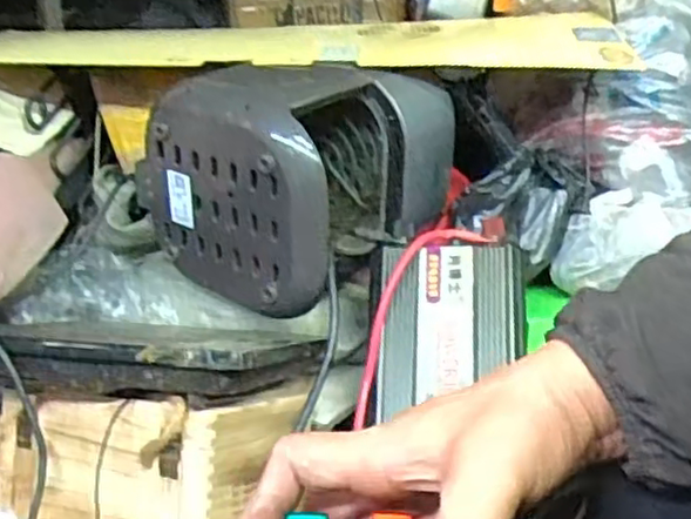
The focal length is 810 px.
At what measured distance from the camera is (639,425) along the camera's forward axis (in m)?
0.347

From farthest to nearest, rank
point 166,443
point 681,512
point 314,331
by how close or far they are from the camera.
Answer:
point 314,331 → point 166,443 → point 681,512

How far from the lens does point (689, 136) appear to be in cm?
105.0

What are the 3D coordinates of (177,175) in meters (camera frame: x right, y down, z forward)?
(-0.192, -0.096, 0.939)

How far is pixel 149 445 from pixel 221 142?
0.315 m

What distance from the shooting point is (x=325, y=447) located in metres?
0.357

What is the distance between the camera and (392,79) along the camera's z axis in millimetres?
966

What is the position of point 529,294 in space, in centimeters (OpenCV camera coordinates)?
(24.6, 4.6, 108.4)

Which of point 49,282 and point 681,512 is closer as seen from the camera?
point 681,512

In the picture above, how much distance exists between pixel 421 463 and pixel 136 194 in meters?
0.768

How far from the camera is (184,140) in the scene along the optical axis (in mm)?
900

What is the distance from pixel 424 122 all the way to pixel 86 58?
44.4cm

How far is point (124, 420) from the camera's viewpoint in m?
0.815

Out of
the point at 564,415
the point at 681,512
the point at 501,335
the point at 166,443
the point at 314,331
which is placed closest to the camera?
the point at 564,415

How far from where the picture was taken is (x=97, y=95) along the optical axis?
3.692 feet

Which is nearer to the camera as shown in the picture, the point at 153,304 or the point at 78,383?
the point at 78,383

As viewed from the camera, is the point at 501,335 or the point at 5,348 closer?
the point at 5,348

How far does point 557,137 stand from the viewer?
1.102 metres

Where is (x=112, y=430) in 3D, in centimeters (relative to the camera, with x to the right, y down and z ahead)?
(-23.3, 17.1, 82.1)

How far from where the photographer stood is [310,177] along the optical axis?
873mm

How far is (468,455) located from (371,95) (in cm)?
69.1

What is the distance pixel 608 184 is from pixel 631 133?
0.241 feet

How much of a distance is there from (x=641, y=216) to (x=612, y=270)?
8.2 centimetres
